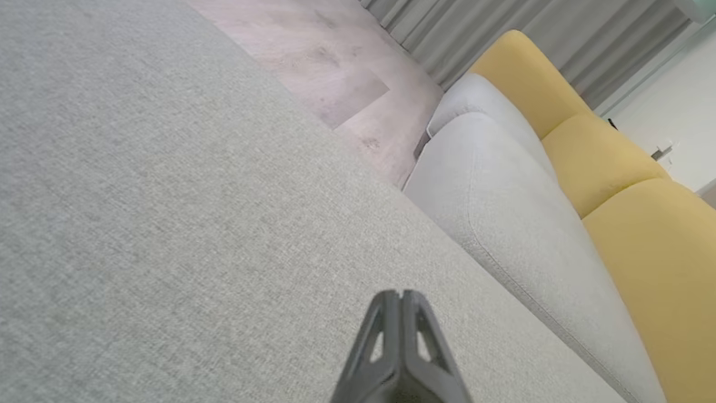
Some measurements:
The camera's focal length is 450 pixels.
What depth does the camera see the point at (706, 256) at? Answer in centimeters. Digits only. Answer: 98.9
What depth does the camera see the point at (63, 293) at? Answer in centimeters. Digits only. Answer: 14.7
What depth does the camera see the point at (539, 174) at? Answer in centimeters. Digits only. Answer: 127.8
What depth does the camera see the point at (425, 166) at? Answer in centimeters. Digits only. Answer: 117.3
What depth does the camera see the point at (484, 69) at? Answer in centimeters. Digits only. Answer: 275.2
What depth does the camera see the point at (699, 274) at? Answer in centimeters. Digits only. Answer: 95.7
